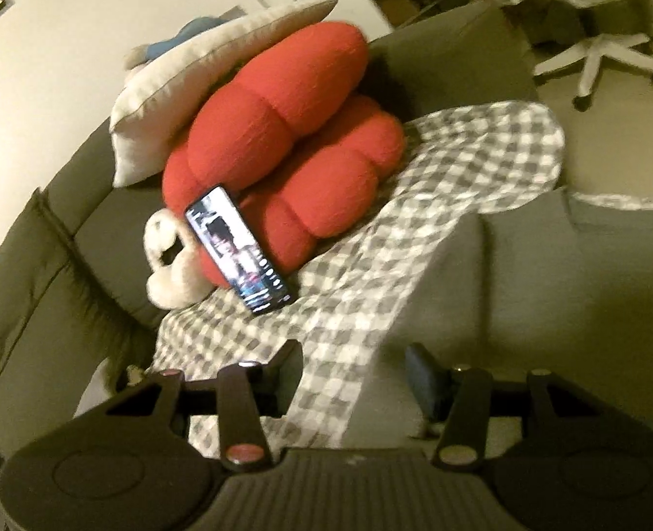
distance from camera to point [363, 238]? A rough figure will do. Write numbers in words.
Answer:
sixteen inches
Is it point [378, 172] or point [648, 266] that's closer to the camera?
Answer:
point [648, 266]
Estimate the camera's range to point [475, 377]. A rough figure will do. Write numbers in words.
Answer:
three inches
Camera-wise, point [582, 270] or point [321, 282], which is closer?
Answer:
point [582, 270]
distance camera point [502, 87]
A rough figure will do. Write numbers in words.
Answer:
sixteen inches
